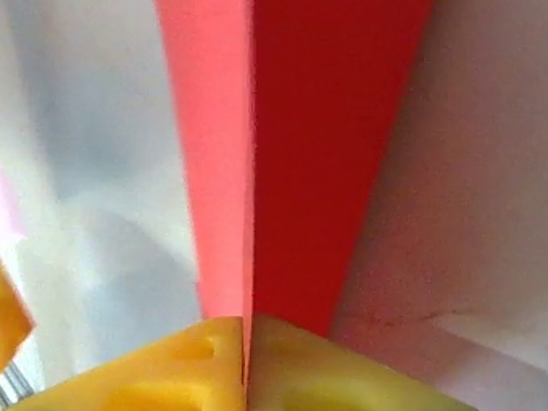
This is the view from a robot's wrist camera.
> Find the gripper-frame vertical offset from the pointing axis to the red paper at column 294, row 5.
Up by 0.050 meters.
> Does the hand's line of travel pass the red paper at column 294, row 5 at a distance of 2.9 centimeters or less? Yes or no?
no
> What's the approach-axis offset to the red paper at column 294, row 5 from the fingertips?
Approximately 0.009 meters.
